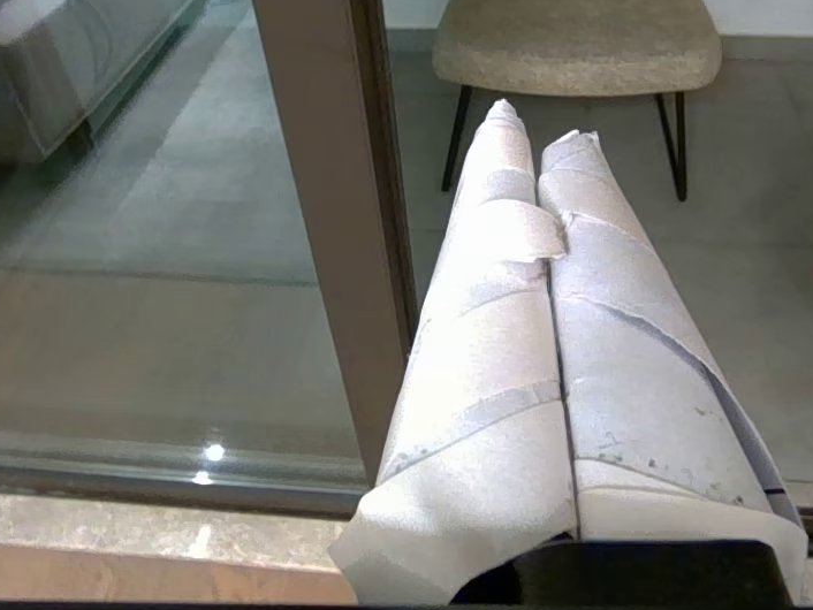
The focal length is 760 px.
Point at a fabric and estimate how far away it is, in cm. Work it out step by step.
Pixel: (547, 31)
Endpoints: (439, 28), (715, 30)
Apparent span = √((715 - 439)² + (30 - 28)²) = 276 px
Physical span ≈ 63.3 cm
Distance = focal length · physical span / apparent span = 760 · 63.3 / 276 = 174.3 cm
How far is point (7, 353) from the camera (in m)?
1.074
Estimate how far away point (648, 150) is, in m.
2.051
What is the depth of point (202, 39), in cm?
67.1
